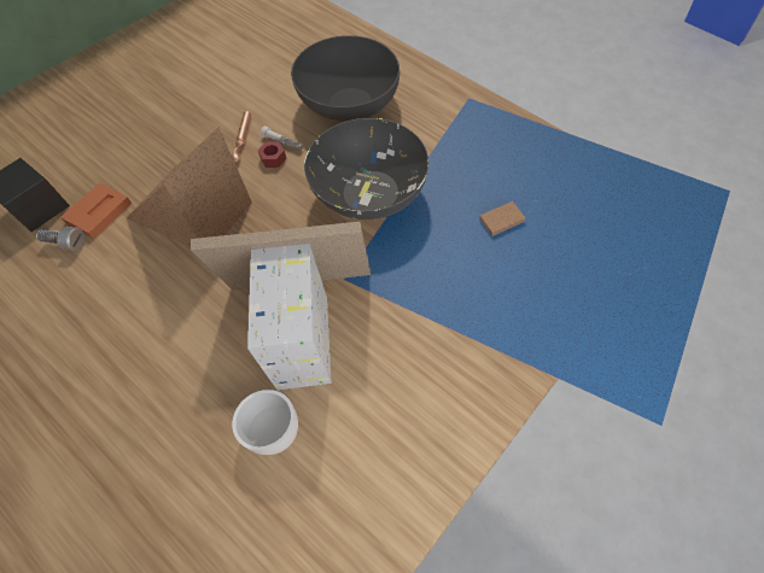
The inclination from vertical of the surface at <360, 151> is 45 degrees.
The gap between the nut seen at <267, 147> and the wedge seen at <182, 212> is 59 millimetres.
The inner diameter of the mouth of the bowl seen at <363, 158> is 154 millimetres.
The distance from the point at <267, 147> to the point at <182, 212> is 190 millimetres.
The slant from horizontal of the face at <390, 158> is 42 degrees.
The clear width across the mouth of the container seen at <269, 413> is 54 millimetres.
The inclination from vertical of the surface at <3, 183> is 90 degrees.
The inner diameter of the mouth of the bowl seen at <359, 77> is 149 millimetres.
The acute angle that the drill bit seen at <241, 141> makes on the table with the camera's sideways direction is 87 degrees.
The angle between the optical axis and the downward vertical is 30 degrees.
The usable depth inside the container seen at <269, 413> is 35 millimetres.
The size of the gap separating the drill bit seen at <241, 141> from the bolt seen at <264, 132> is 21 millimetres.
